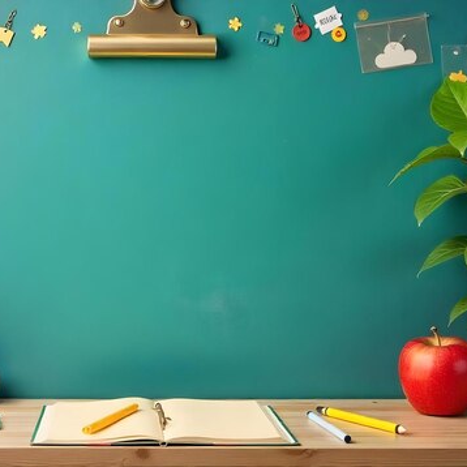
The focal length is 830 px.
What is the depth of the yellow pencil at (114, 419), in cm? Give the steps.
Edge pixels: (83, 433), (139, 405)
Physical size across the line of sight ≈ 9.8 cm
Size in pixels = sqrt((139 - 83)^2 + (433 - 405)^2) = 63 px
Depth = focal length * physical size / size in pixels = 830 * 9.8 / 63 = 129.1 cm
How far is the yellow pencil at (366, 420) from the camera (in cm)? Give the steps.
Edge pixels: (315, 409), (406, 431)
Physical size across the line of sight ≈ 15.1 cm
Size in pixels = sqrt((406 - 315)^2 + (431 - 409)^2) = 94 px
Depth = focal length * physical size / size in pixels = 830 * 15.1 / 94 = 133.3 cm
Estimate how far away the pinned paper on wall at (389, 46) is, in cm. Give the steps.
Edge pixels: (357, 48), (430, 38)
Physical size across the line of sight ≈ 14.0 cm
Size in pixels = sqrt((430 - 357)^2 + (48 - 38)^2) = 74 px
Depth = focal length * physical size / size in pixels = 830 * 14.0 / 74 = 157.0 cm
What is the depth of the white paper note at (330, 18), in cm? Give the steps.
Edge pixels: (314, 27), (341, 13)
Physical size across the line of sight ≈ 5.7 cm
Size in pixels = sqrt((341 - 314)^2 + (27 - 13)^2) = 30 px
Depth = focal length * physical size / size in pixels = 830 * 5.7 / 30 = 157.7 cm
